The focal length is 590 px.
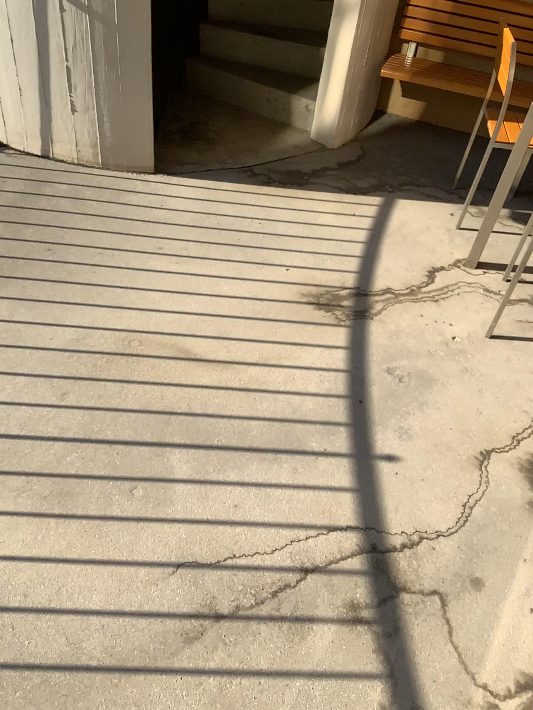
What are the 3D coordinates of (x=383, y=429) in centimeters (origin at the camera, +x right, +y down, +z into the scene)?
(38, 25, 194)

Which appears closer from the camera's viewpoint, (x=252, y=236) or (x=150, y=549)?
(x=150, y=549)

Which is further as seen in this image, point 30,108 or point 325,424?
point 30,108

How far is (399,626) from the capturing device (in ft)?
4.84

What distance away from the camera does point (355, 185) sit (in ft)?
10.5

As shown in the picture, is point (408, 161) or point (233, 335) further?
point (408, 161)

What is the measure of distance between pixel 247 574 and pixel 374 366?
93cm

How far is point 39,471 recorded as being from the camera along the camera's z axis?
1679 mm

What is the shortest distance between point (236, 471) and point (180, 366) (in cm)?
47

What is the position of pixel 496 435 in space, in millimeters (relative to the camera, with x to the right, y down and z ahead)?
(766, 276, 1986)

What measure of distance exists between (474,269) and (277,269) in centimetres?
91

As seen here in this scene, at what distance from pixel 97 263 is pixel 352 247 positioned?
114 centimetres

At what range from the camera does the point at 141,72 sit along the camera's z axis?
268cm

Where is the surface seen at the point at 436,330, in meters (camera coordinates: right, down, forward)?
(0.67, -0.09, 2.36)

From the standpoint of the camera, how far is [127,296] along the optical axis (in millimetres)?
2283

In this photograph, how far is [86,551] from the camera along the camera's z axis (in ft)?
4.98

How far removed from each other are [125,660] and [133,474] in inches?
20.0

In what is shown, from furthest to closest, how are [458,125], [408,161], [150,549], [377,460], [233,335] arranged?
[458,125] > [408,161] > [233,335] > [377,460] > [150,549]

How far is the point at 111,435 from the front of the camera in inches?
70.9

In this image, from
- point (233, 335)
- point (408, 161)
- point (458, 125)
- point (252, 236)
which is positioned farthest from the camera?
point (458, 125)

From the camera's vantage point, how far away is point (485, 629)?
4.90 feet

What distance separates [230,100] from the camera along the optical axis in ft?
12.4

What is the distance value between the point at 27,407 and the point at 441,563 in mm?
1301
